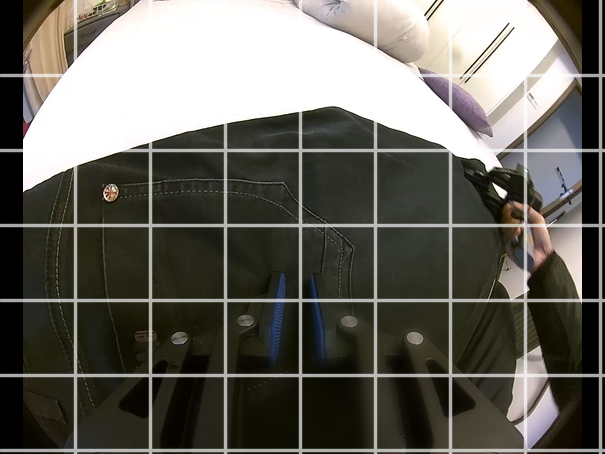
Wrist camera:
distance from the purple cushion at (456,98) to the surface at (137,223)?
108.0 centimetres
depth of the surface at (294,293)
11.6 centimetres
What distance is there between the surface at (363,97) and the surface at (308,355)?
33.7 centimetres
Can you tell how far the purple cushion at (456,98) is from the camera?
59.9 centimetres
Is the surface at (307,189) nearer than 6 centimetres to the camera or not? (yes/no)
No
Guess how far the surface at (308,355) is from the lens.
10.3 centimetres
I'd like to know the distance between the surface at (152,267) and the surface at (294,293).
7.9 centimetres
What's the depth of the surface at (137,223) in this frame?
9.4 centimetres
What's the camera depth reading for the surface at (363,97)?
27.6 centimetres
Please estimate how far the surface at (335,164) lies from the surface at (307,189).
3.6 centimetres
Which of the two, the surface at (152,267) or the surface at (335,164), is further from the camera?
The surface at (335,164)
